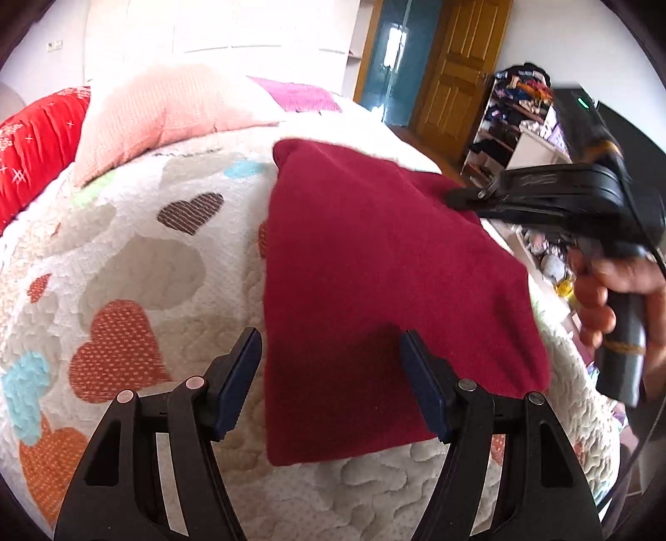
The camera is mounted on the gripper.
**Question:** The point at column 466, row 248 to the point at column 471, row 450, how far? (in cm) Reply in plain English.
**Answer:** They're about 14.6 centimeters apart.

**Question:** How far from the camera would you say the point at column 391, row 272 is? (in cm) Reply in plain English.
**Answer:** Depth: 14.0 centimeters.

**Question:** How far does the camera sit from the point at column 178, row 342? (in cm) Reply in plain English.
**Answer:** That's 14.8 centimeters.

